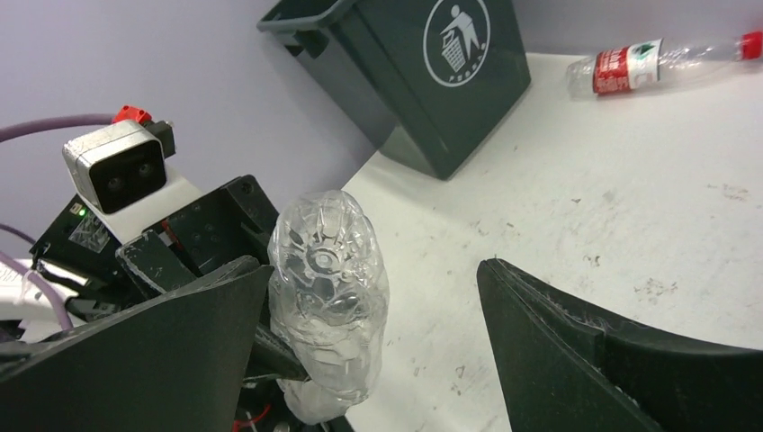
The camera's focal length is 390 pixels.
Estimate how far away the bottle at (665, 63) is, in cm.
54.1
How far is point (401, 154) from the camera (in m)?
0.720
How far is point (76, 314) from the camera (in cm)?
32.9
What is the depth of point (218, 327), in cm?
10.5
